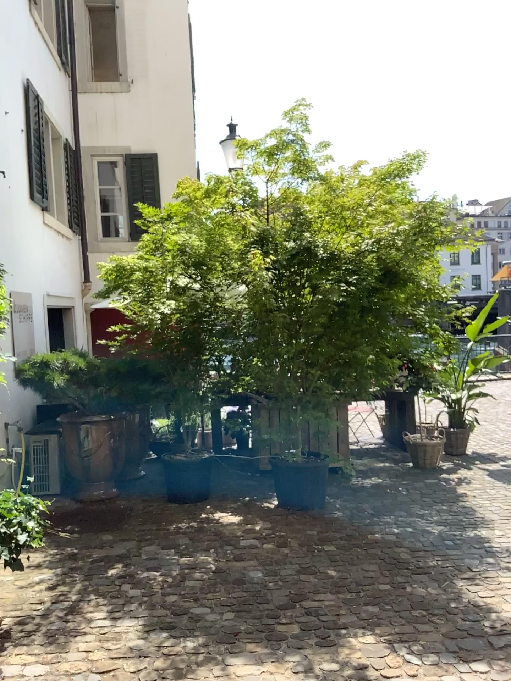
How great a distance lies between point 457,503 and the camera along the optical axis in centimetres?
475

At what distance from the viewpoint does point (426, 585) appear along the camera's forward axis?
322 cm

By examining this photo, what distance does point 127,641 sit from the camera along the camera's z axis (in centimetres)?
268

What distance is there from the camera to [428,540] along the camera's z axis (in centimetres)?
392

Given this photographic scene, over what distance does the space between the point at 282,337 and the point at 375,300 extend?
2.73 feet

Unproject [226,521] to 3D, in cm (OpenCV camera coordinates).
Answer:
(-24, 142, 441)

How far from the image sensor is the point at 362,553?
3701 mm

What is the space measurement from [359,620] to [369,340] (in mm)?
2354

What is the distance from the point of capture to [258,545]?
3.87 m

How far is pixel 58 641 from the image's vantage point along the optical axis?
2.70 m

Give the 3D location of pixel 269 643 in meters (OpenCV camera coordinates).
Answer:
(0.06, 1.41, 2.62)

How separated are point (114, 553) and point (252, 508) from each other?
133 centimetres

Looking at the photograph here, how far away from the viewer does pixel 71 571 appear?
3.52 m

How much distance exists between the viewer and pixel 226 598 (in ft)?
10.1

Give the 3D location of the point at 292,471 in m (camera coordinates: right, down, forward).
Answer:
(0.30, 1.11, 4.78)
